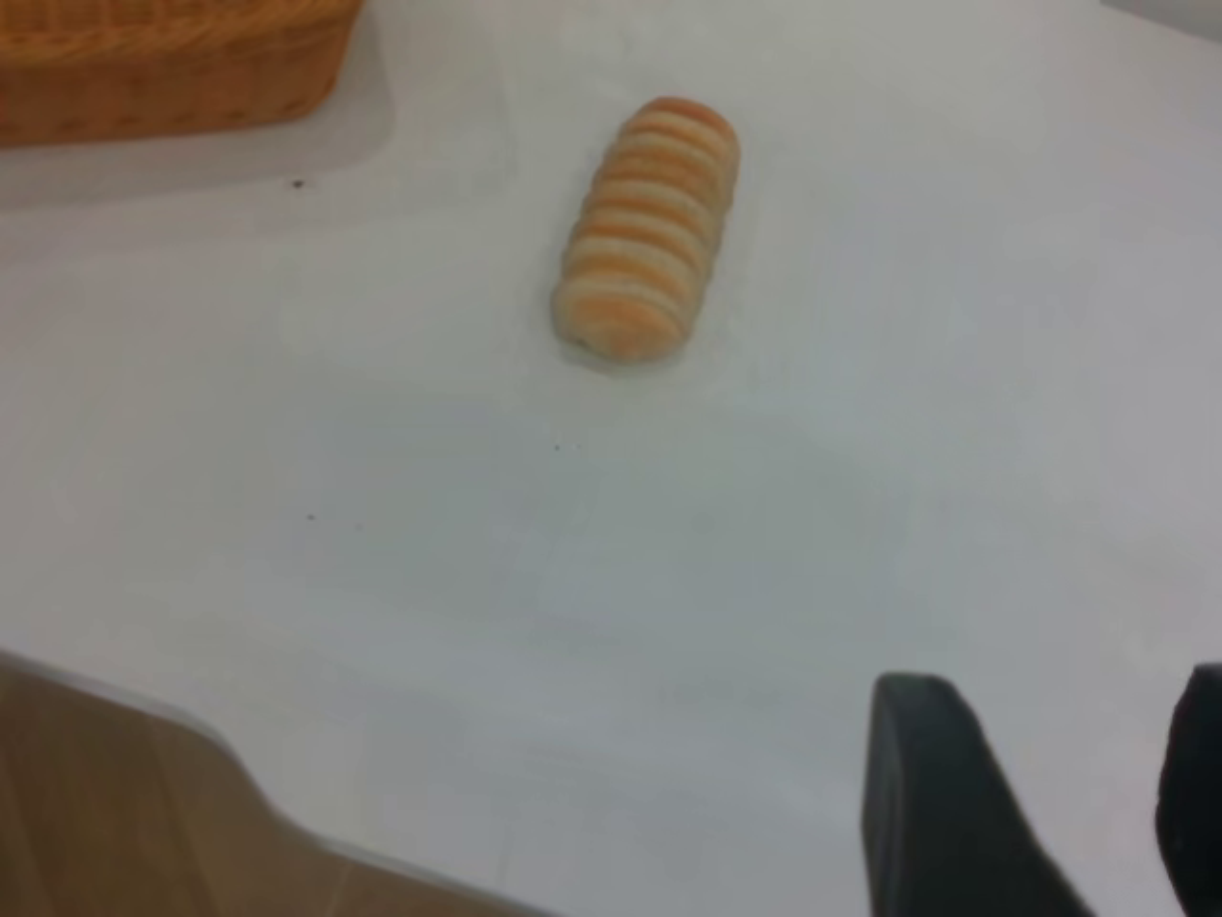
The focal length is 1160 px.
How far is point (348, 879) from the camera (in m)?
0.40
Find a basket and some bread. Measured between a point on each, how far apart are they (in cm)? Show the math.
Basket: at (90, 67), depth ≈ 47.0 cm
Bread: at (646, 234), depth ≈ 50.8 cm
Gap across the image ≈ 23.2 cm
Depth gap = 50.8 - 47.0 = 3.8 cm
Total distance = sqrt(gap across the image^2 + depth gap^2) = sqrt(23.2^2 + 3.8^2) = 23.5 cm
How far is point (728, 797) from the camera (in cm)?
42.9
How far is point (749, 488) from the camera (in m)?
0.50
